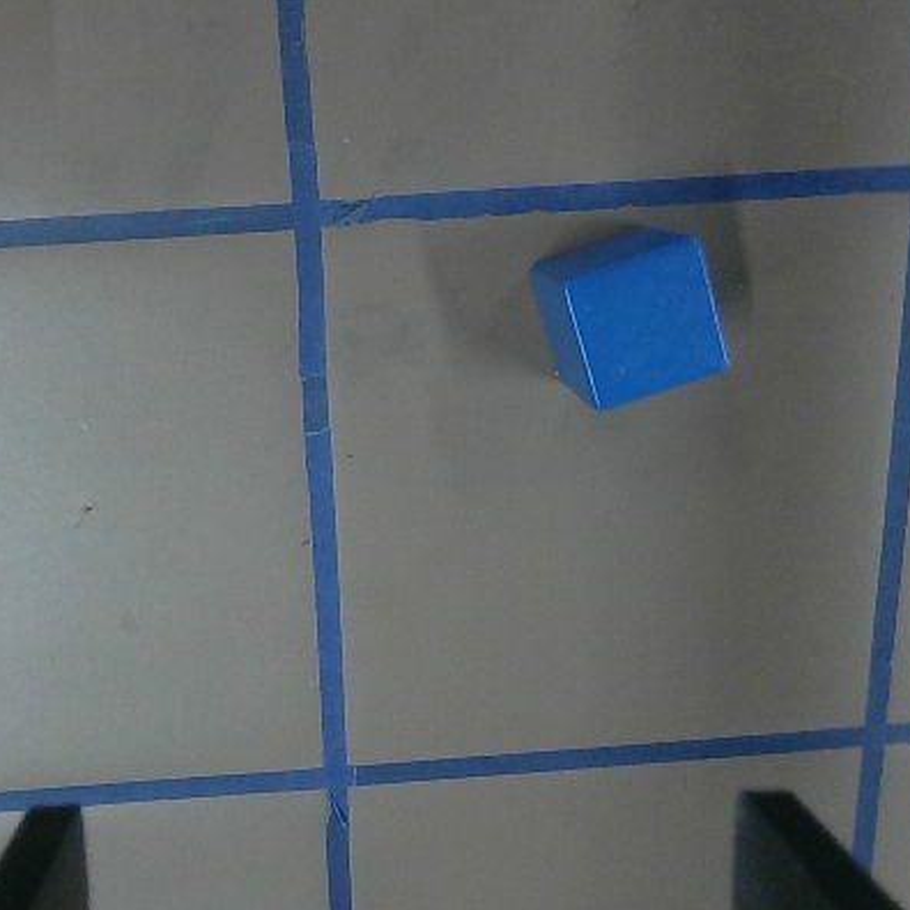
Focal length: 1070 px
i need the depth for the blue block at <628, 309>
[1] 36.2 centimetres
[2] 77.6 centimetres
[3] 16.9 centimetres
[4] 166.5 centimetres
1
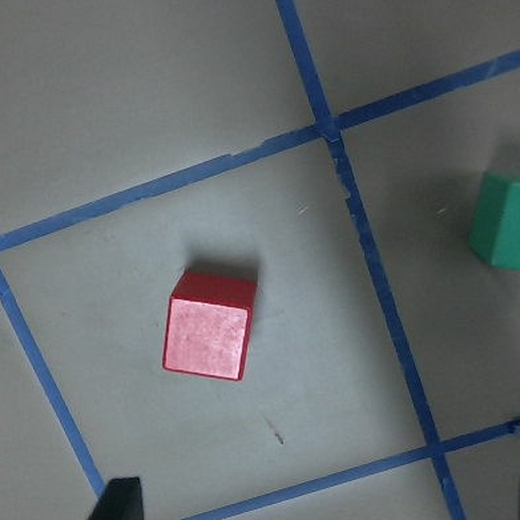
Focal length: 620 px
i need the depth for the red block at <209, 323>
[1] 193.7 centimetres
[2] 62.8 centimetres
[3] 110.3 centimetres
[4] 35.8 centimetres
4
